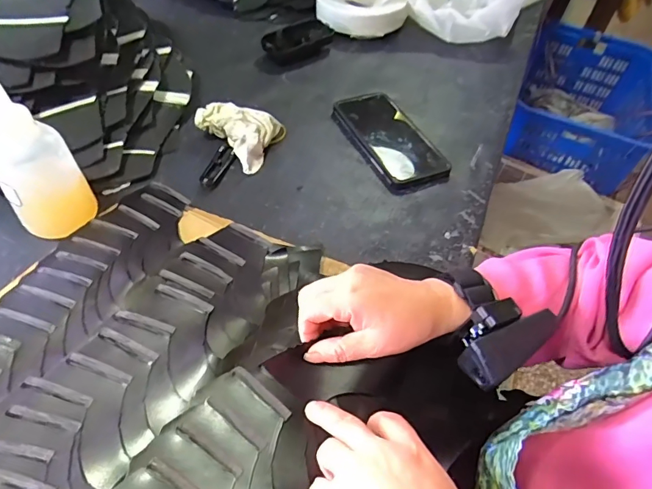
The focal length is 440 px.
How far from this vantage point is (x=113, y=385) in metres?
0.305

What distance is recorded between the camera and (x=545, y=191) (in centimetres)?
126.2

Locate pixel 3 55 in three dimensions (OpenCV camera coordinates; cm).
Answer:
(-29.8, -17.5, 40.5)

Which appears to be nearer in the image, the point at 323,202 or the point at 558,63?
the point at 323,202

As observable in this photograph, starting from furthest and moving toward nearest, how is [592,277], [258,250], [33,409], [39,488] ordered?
[258,250] > [592,277] > [33,409] > [39,488]

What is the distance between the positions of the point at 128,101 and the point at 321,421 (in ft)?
1.317

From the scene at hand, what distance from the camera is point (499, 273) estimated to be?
340 mm

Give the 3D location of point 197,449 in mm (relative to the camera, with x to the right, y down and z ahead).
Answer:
(-83, 132, 283)

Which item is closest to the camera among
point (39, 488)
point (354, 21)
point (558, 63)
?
point (39, 488)

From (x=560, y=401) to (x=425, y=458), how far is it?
105 mm

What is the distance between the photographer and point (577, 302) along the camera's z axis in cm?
33.5

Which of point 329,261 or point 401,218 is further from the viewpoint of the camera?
point 401,218

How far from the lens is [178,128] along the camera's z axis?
523mm

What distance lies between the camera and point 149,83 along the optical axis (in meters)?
0.511

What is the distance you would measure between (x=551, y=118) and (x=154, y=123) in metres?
1.154

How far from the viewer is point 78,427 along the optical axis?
0.287 m

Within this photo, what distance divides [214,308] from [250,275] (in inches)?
1.69

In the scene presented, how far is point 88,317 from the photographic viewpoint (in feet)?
1.111

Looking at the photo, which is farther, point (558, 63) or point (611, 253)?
point (558, 63)

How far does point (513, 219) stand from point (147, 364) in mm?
1216

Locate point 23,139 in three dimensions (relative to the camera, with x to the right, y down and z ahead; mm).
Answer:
(-246, -85, 355)

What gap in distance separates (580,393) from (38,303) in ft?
1.289

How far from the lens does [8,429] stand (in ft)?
0.929
